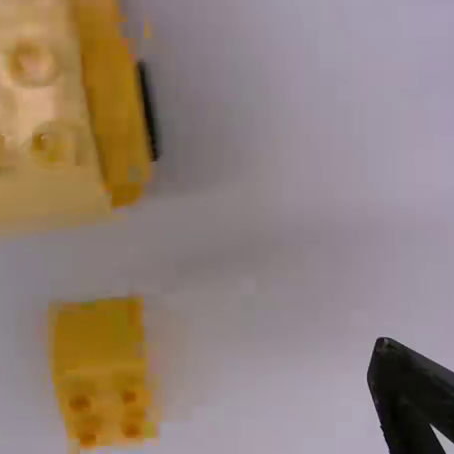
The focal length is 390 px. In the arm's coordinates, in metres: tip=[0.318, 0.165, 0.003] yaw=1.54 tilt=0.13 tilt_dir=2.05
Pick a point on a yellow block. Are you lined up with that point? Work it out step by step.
Yellow block: at (99, 374)
Spot straight below the gripper: (167, 278)
Gap right in the picture ≈ -0.022 m
Gap up in the picture ≈ -0.018 m
Picture right, in the arm's axes = (cos(yaw), sin(yaw)) = (cos(1.54), sin(1.54)) = (0.031, 1.000)
Picture up, in the arm's axes = (-sin(yaw), cos(yaw)) = (-1.000, 0.031)
Move = gap right * picture right + gap up * picture up = -0.022 * (0.031, 1.000) + (-0.018) * (-1.000, 0.031) = (0.017, -0.023) m
Goal = tip + move = (0.318, 0.165) + (0.017, -0.023) = (0.335, 0.142) m
Length of the move = sqrt(0.017^2 + (-0.023)^2) = 0.029 m
Lined up (within 0.02 m)? 0.029 >= 0.02, so no
